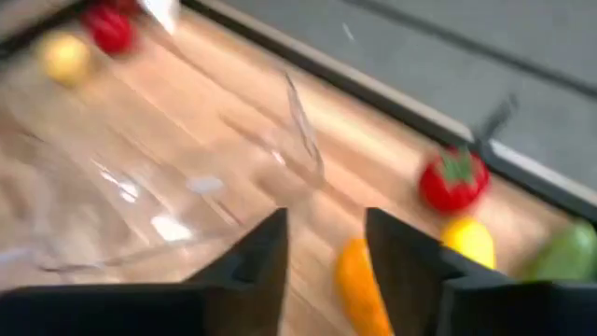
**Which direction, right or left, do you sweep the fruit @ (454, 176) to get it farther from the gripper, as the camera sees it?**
right

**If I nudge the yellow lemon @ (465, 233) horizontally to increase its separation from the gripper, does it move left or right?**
right

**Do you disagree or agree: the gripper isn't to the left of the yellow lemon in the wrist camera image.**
disagree

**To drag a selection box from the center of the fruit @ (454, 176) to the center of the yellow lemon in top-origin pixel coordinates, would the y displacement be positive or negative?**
positive

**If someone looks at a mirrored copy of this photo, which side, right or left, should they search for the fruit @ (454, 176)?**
left

